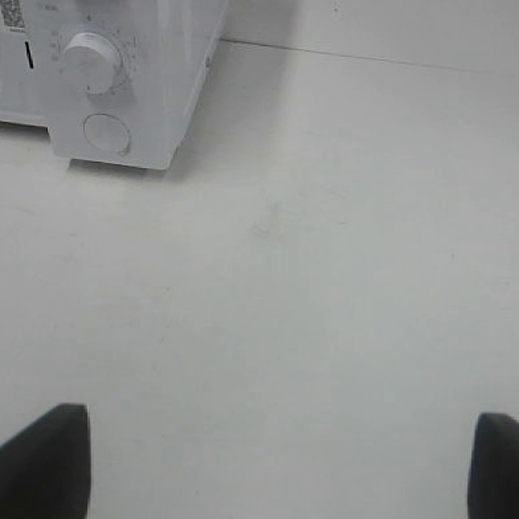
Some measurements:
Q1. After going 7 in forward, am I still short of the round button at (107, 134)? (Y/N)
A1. Y.

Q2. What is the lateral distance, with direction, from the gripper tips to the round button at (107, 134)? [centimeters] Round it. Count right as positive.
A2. -13

